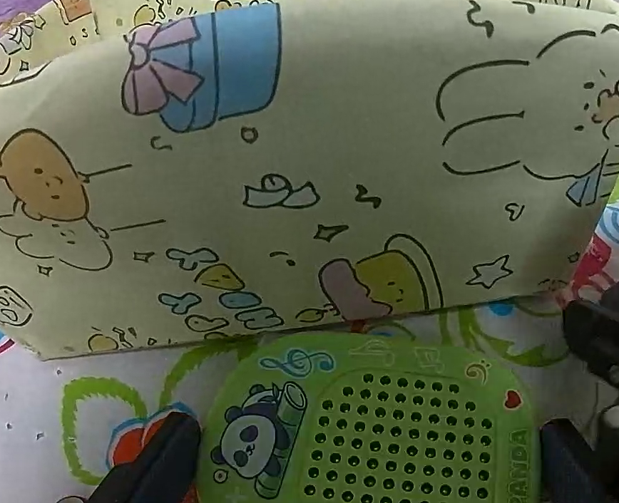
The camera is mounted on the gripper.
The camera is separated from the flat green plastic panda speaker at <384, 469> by 10 cm.
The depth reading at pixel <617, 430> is 6 cm.
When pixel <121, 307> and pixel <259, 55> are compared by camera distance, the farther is pixel <121, 307>.
